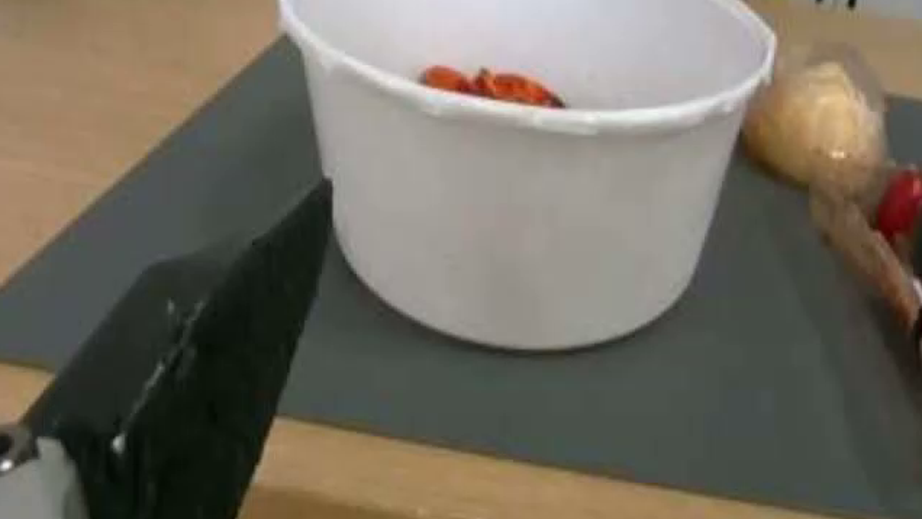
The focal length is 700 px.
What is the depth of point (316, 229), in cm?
11.7
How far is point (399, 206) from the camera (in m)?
0.261
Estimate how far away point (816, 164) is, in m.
0.413
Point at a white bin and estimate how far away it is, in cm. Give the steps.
Position in the image: (529, 228)
Opposite edges: (309, 92), (721, 183)
Apparent size = sqrt((721 - 309)^2 + (183 - 92)^2) = 422 px
Actual size: about 16.7 cm
Distance = focal length * actual size / apparent size = 700 * 16.7 / 422 = 27.7 cm
